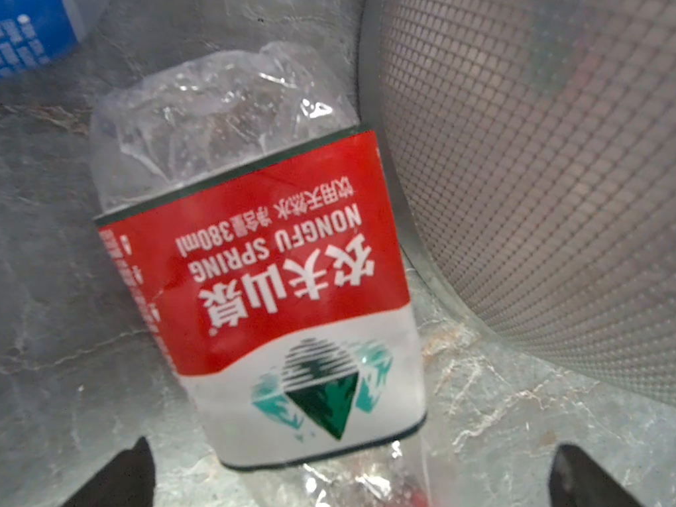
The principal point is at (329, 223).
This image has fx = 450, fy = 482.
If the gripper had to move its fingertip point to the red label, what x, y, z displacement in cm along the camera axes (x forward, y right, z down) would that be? [0.5, -1.5, -4.4]
